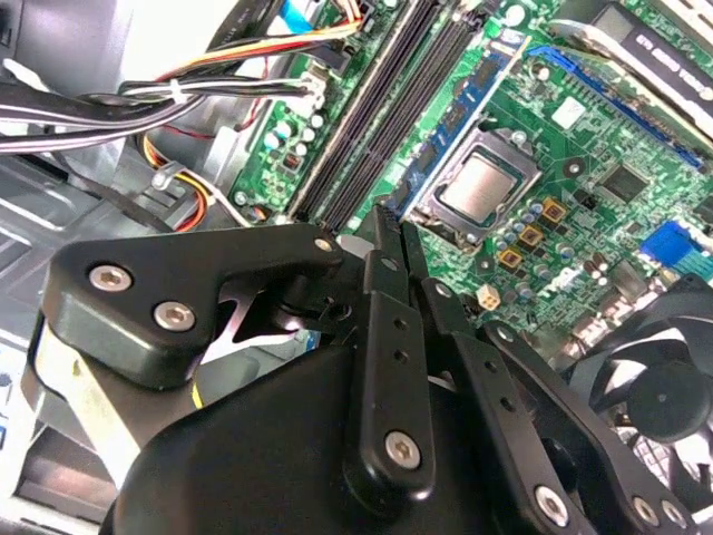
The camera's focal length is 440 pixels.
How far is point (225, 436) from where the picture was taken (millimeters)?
61mm

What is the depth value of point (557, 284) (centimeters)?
28.2cm

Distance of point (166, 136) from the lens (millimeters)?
262mm

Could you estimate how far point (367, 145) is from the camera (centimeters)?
23.7cm

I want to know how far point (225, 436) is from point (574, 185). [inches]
9.6in

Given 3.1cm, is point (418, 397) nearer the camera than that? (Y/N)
N

